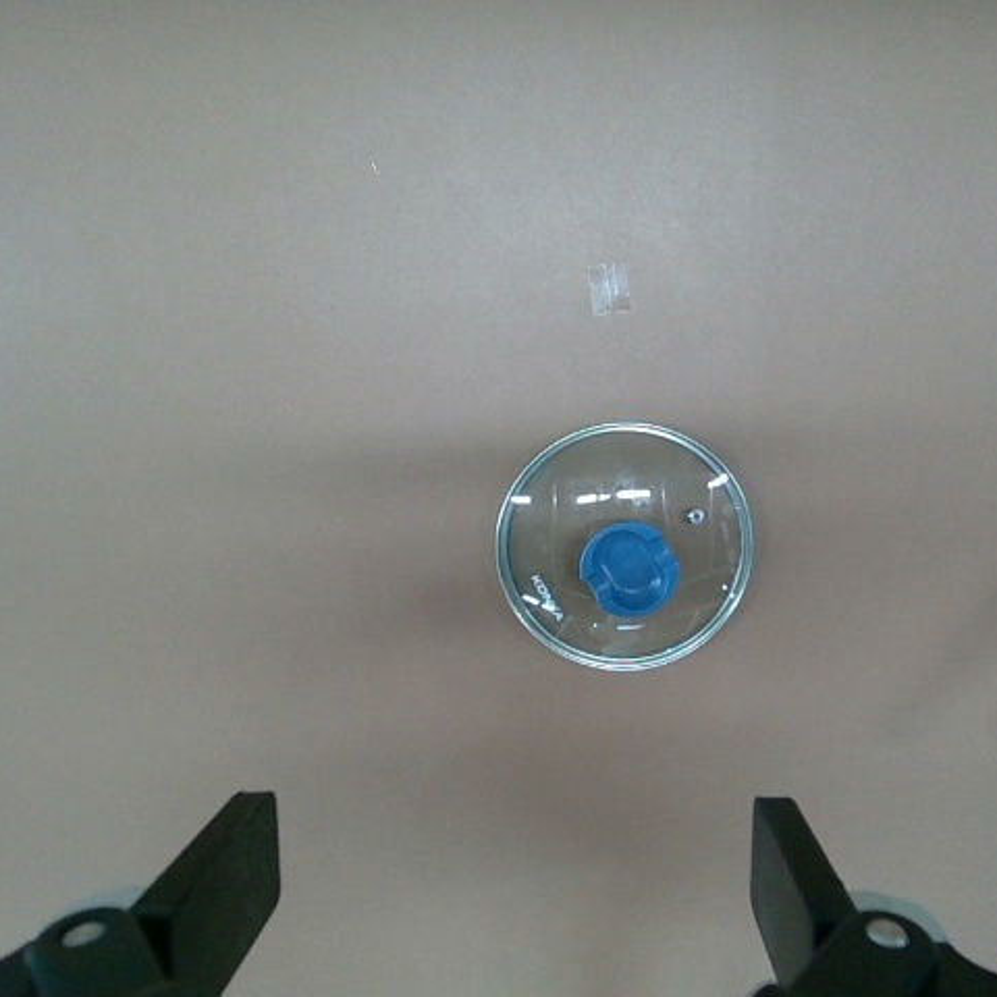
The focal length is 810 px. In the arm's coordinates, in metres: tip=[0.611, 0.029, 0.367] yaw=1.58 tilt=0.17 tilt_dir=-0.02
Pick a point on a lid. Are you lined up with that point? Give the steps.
Lid: pixel (626, 524)
Where the gripper would land: (555, 455)
Error right in the image ≈ 0.046 m
Error up in the image ≈ -0.047 m
Image right, in the arm's axes = (cos(yaw), sin(yaw)) = (cos(1.58), sin(1.58)) = (-0.009, 1.000)
Image up, in the arm's axes = (-sin(yaw), cos(yaw)) = (-1.000, -0.009)
Move = error right × image right + error up × image up = 0.046 × (-0.009, 1.000) + (-0.047) × (-1.000, -0.009) = (0.047, 0.046) m
Target = tip + move = (0.611, 0.029) + (0.047, 0.046) = (0.658, 0.075) m
Distance to move = √(0.047² + 0.046²) = 0.066 m
Lined up (within 0.02 m)? 0.066 ≥ 0.02, so no
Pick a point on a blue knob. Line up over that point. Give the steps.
Blue knob: pixel (630, 566)
Where the gripper would land: (555, 455)
Error right in the image ≈ 0.044 m
Error up in the image ≈ -0.059 m
Image right, in the arm's axes = (cos(yaw), sin(yaw)) = (cos(1.58), sin(1.58)) = (-0.009, 1.000)
Image up, in the arm's axes = (-sin(yaw), cos(yaw)) = (-1.000, -0.009)
Move = error right × image right + error up × image up = 0.044 × (-0.009, 1.000) + (-0.059) × (-1.000, -0.009) = (0.059, 0.045) m
Target = tip + move = (0.611, 0.029) + (0.059, 0.045) = (0.670, 0.074) m
Distance to move = √(0.059² + 0.045²) = 0.074 m
Already lined up (within 0.02 m)? 0.074 ≥ 0.02, so no
